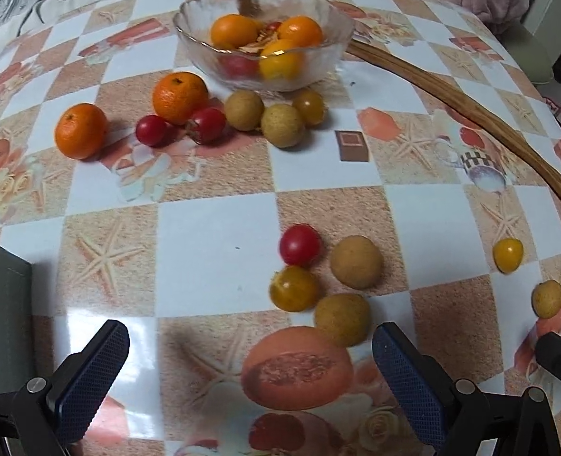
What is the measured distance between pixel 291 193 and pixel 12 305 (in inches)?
6.54

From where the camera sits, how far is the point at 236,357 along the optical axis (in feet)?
0.413

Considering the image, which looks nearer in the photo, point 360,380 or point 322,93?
point 360,380

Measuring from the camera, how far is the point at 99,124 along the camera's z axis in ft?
0.496

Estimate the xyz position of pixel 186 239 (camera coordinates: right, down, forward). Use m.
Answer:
(-0.049, 0.006, 0.147)

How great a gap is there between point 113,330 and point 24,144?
0.205 meters

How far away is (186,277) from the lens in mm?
139

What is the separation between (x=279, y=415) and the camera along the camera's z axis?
4.57 inches

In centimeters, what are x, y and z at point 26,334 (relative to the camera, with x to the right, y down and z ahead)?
(-13.4, 5.7, 10.5)

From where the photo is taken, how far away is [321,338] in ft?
0.434

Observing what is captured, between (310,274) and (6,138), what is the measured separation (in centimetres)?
28.5

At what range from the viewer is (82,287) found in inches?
5.17

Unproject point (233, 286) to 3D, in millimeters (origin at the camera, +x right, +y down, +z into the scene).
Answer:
(-23, 28, 139)

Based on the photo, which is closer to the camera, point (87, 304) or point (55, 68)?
point (87, 304)

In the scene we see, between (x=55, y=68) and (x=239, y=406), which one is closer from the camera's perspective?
(x=239, y=406)

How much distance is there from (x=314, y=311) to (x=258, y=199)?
6.6 cm

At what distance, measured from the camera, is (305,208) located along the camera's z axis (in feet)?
0.521

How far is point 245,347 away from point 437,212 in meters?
0.136

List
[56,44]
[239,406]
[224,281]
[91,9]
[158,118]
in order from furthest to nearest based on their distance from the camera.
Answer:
1. [91,9]
2. [56,44]
3. [158,118]
4. [224,281]
5. [239,406]

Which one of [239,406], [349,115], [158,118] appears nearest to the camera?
[239,406]

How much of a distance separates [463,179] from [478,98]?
12.4cm

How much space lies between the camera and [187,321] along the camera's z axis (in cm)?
13.1

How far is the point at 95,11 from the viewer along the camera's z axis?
24.7 cm
